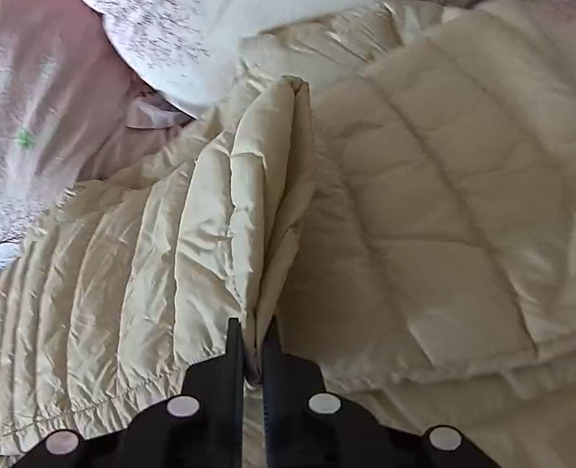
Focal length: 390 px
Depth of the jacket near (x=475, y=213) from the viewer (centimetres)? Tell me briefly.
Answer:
Maybe 14.2 cm.
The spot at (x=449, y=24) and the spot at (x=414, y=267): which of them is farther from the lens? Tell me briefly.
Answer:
It would be the spot at (x=449, y=24).
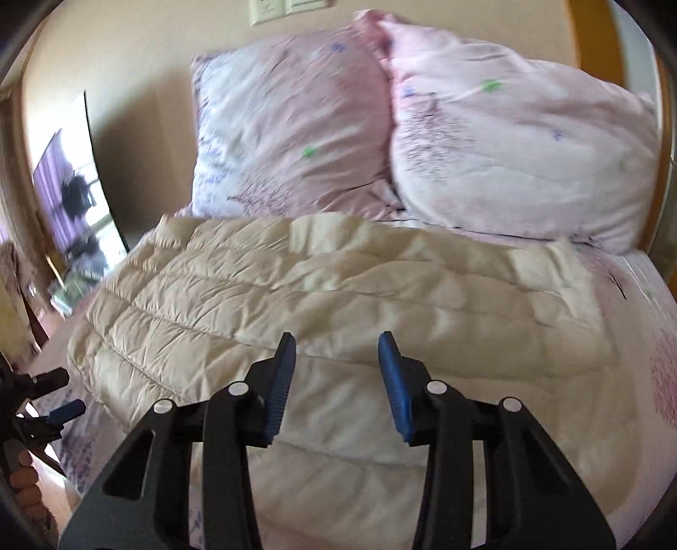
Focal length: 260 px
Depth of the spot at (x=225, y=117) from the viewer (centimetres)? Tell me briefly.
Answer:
Maybe 38.9 cm.
